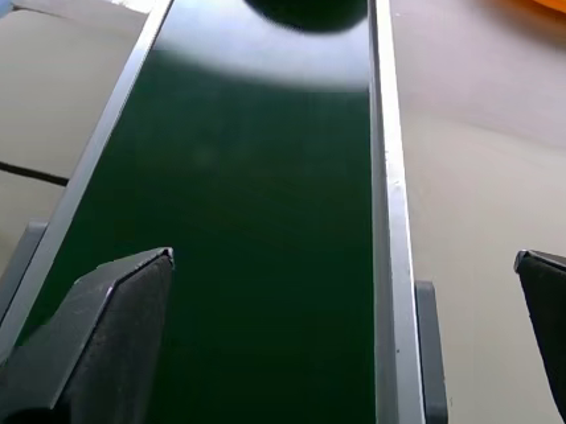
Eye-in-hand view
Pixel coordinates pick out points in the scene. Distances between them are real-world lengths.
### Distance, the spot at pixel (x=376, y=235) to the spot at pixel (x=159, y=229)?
5.7 cm.

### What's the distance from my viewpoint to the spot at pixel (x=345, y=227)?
13.9 cm.

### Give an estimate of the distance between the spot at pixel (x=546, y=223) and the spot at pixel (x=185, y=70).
16.1 cm.

